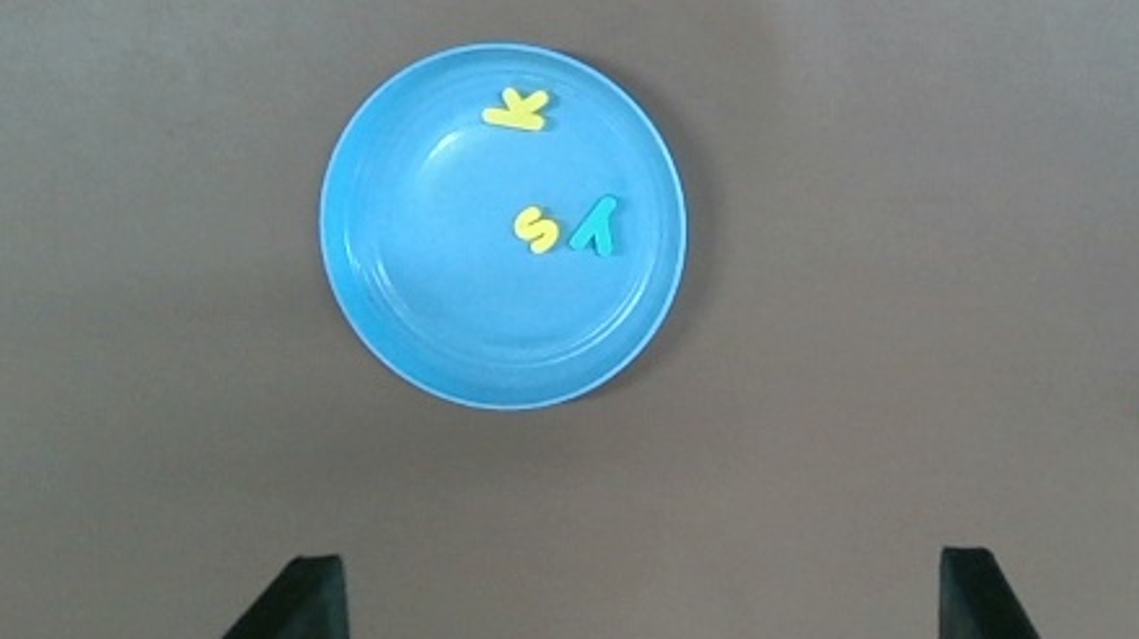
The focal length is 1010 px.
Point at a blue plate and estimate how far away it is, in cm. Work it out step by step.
Pixel: (500, 324)
Endpoints: (322, 226), (684, 226)
Size in the image = 684 - 322 = 362 px
Actual size ≈ 19.6 cm
Depth = focal length · actual size / size in the image = 1010 · 19.6 / 362 = 54.7 cm
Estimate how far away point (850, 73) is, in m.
0.546
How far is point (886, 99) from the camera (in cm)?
54.7
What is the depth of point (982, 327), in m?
0.559
